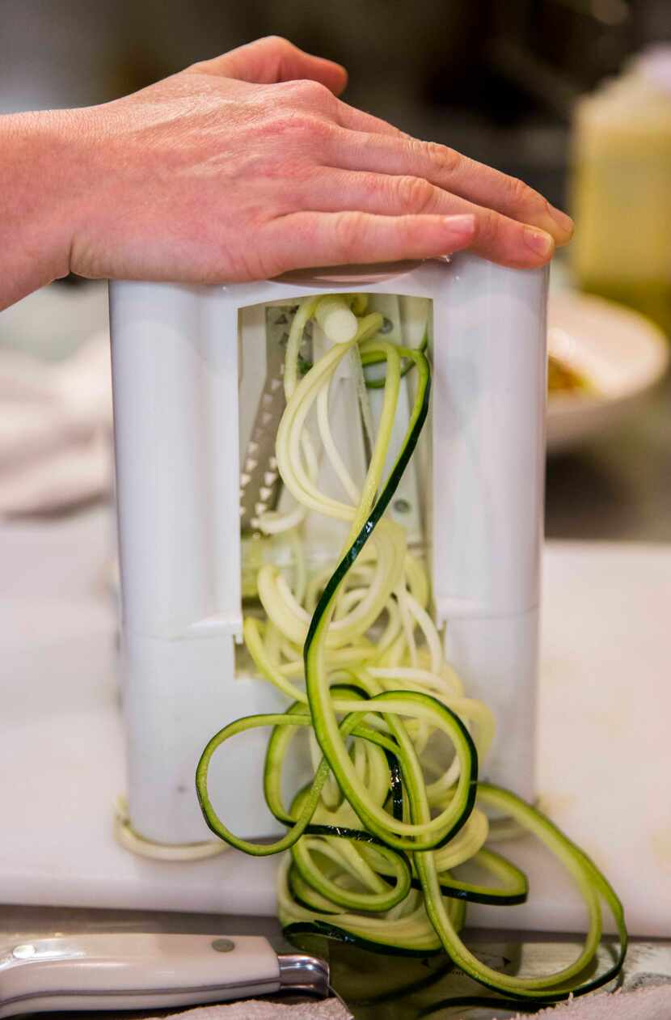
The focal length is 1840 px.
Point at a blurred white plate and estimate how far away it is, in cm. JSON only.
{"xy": [600, 362], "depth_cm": 107.7}
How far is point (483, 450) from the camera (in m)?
0.581
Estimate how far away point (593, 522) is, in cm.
93.2
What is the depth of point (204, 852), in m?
0.608
